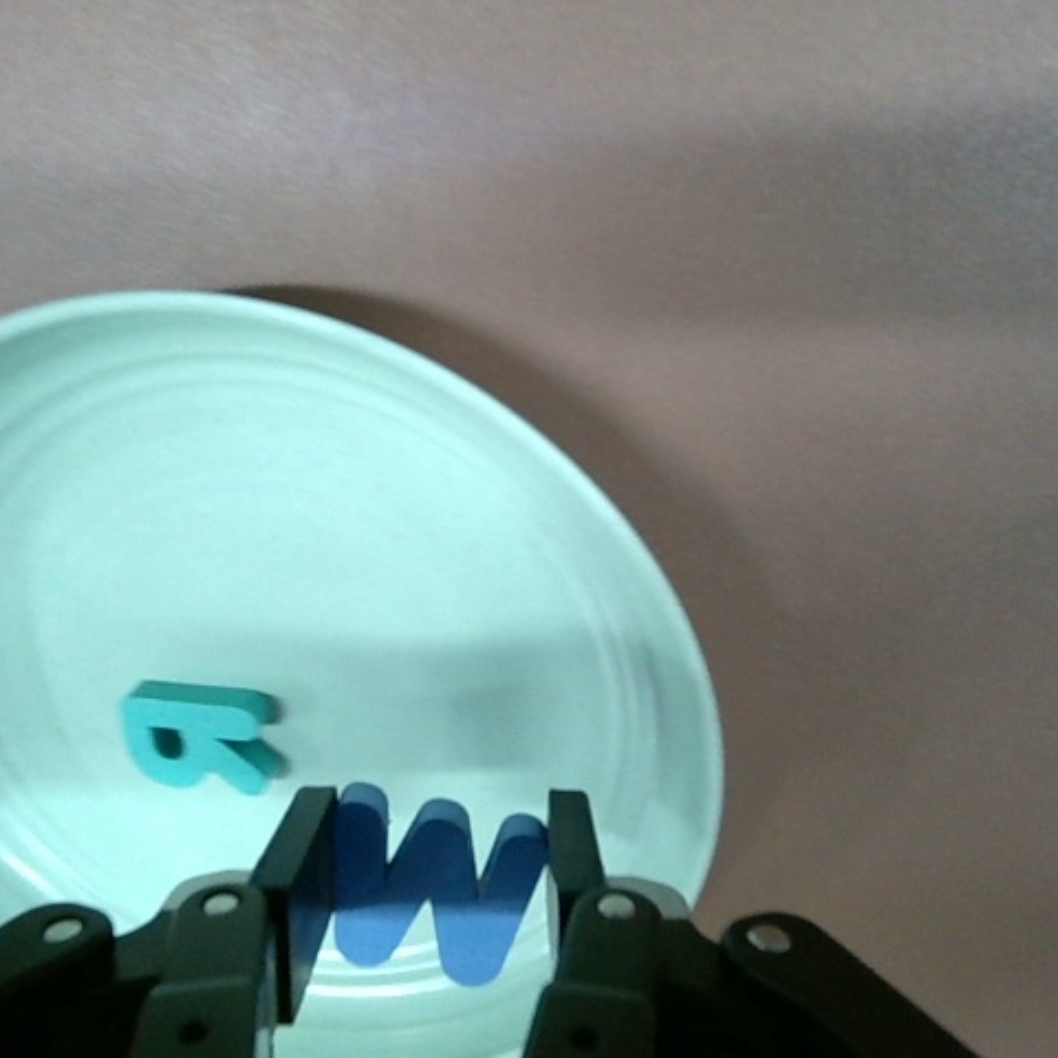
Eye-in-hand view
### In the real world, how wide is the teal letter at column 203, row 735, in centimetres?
3.2

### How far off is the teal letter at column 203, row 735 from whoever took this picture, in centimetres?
19.7

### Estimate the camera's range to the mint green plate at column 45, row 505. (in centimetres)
18.8

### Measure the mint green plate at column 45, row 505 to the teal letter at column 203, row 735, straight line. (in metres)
0.063

